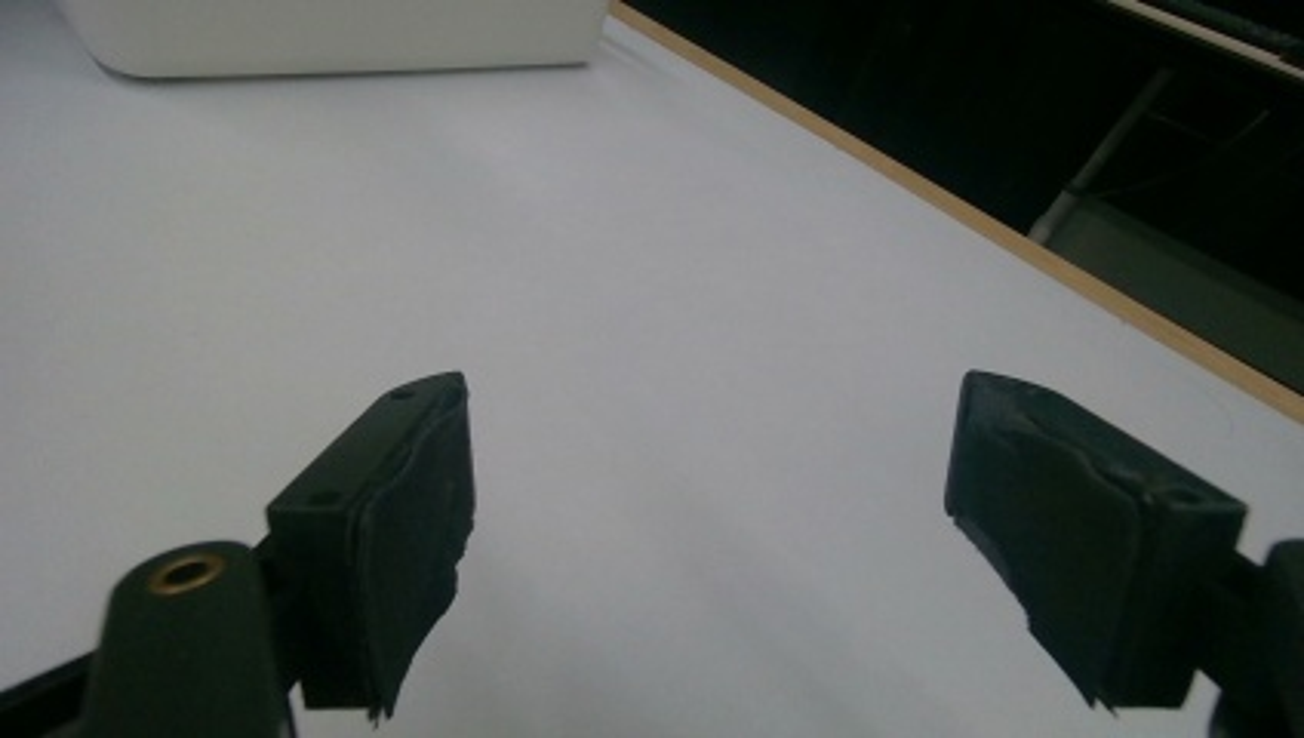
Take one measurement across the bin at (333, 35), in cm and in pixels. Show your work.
Actual size ≈ 25.3 cm
Edges: (81, 39), (598, 39)
Apparent size = 598 - 81 = 517 px
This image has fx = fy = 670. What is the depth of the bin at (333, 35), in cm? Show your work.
Distance = focal length * actual size / apparent size = 670 * 25.3 / 517 = 32.8 cm
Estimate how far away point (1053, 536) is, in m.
0.08
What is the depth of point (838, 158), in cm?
43.3
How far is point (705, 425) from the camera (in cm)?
22.1
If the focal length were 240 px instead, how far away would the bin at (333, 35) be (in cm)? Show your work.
Distance = focal length * actual size / apparent size = 240 * 25.3 / 517 = 11.7 cm
